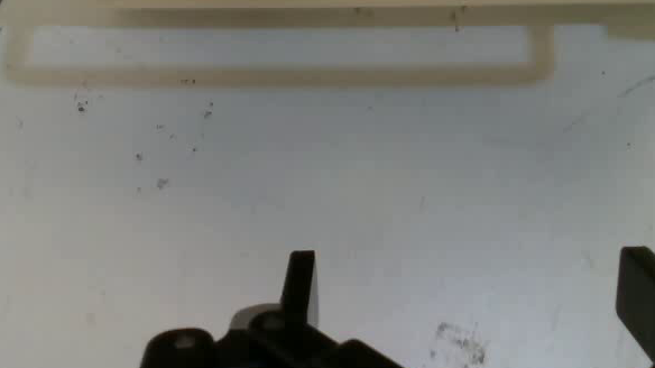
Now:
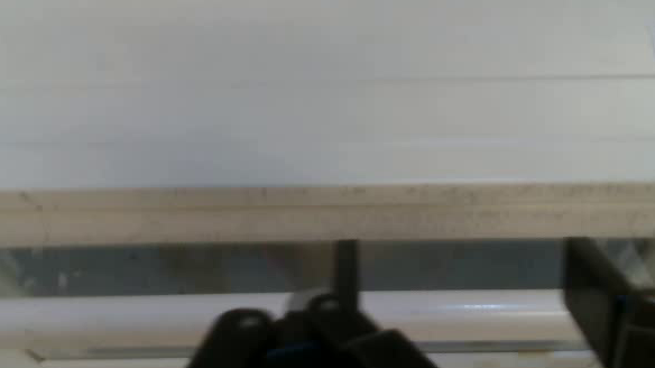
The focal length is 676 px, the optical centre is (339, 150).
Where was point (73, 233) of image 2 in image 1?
out of view
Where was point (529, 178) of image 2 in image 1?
out of view
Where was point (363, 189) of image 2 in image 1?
out of view
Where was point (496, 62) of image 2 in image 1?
out of view
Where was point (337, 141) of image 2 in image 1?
out of view
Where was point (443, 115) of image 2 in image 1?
out of view
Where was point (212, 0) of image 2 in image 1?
out of view
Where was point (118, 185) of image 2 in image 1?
out of view
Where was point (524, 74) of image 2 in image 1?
out of view
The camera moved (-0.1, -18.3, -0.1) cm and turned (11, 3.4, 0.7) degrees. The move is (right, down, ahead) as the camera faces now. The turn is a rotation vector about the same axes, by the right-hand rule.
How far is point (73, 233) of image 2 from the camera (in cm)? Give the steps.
Match in image 1: out of view, so can't triangulate
Estimated depth ~ 31.6 cm
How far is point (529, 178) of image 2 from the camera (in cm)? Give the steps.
Match in image 1: out of view, so can't triangulate
Estimated depth ~ 29.6 cm
